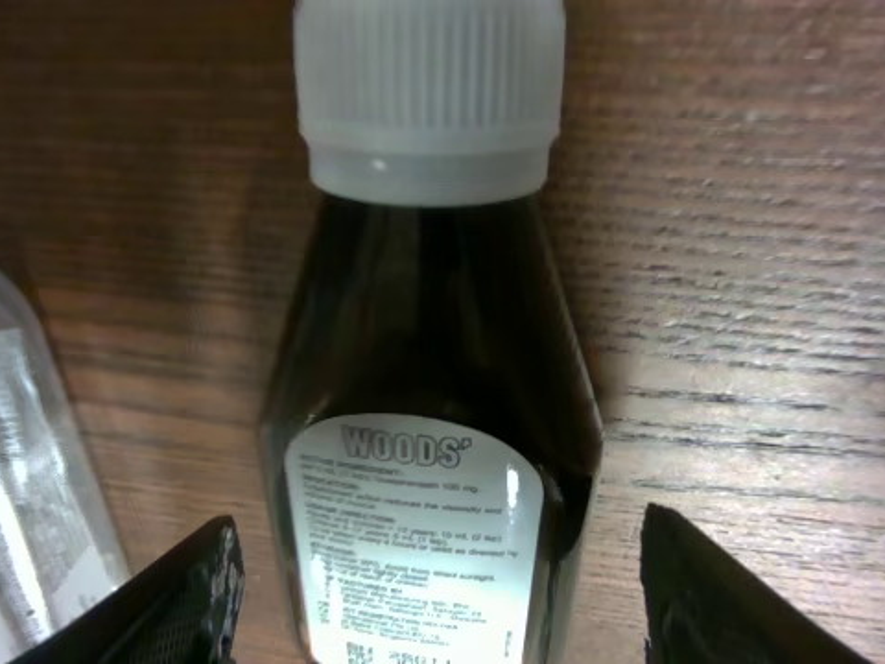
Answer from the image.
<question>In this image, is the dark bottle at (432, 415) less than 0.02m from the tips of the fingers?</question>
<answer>No</answer>
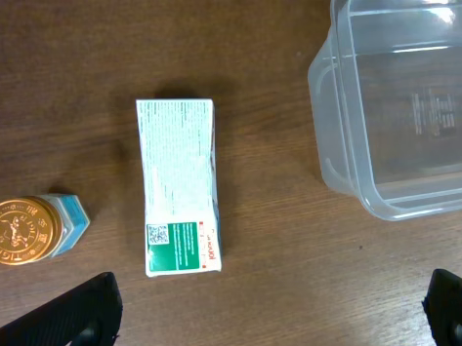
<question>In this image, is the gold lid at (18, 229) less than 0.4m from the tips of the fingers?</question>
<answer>Yes</answer>
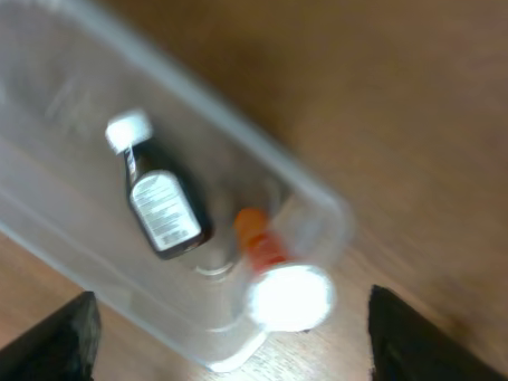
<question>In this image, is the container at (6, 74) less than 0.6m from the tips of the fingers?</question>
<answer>Yes</answer>
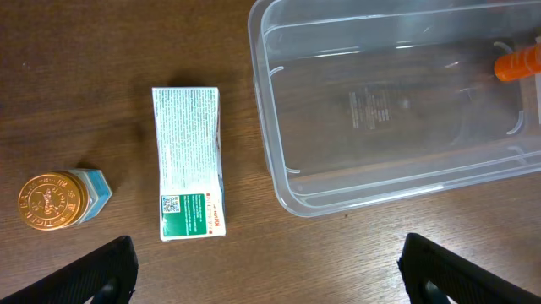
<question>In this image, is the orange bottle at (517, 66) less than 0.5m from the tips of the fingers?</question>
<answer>Yes</answer>
